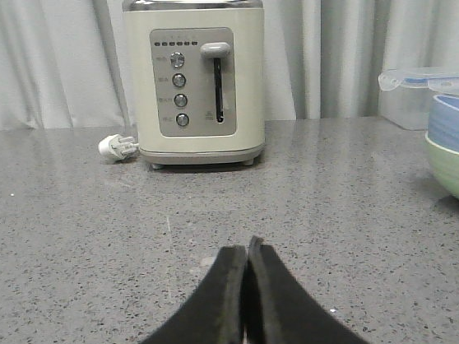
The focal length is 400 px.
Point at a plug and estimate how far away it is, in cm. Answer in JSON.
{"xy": [116, 147], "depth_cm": 48.2}
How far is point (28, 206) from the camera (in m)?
0.382
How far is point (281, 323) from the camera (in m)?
0.075
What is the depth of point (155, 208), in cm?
37.0
